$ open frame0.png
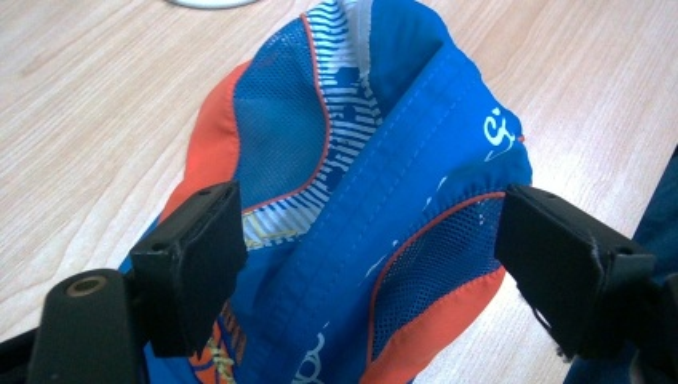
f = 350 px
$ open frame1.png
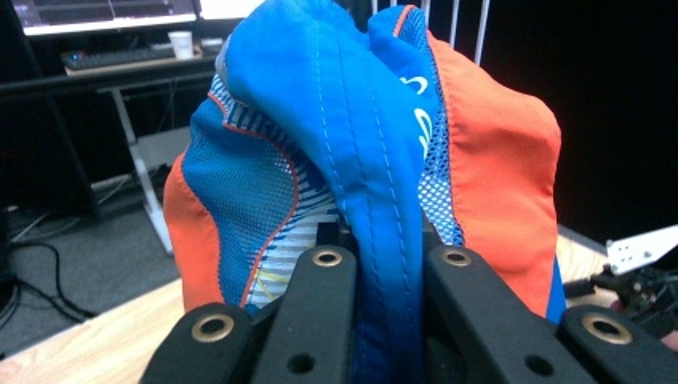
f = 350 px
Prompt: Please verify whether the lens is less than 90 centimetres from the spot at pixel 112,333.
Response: yep

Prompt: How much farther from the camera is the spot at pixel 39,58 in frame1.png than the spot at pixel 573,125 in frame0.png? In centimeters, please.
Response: 108.0

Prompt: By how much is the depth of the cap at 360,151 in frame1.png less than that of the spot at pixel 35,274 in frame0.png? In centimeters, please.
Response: 9.4

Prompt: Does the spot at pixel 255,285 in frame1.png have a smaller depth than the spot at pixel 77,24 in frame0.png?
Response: yep

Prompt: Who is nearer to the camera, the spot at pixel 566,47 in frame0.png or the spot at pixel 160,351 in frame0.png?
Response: spot at pixel 160,351 in frame0.png

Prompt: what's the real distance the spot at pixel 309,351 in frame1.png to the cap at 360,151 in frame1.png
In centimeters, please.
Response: 4.9

